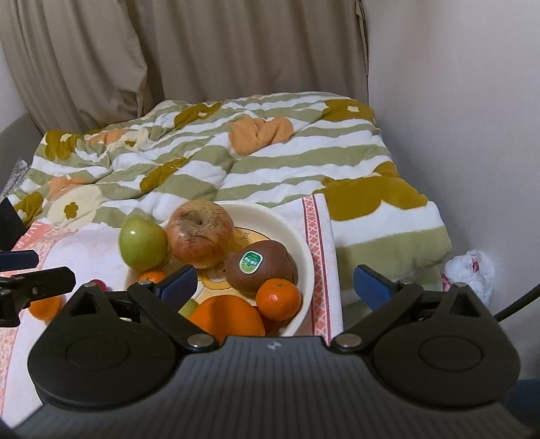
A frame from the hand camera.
Input: Toward the plastic bag at (473, 268): does the orange at (278, 299) go closer to the camera or farther from the camera?
a: closer
b: farther
Output: b
Input: So to get the plastic bag at (473, 268) to the white plate at (255, 223), are we moving it closer to the camera or farther from the camera?
a: farther
b: closer
Output: b
Input: From this view, does the orange at (278, 299) appear wider than 80 mm?
a: No
b: Yes
Output: a
Input: Judging by the image, which way, down or up, should the orange at (278, 299) go to reach the large brownish apple?
a: down
b: up
Output: b
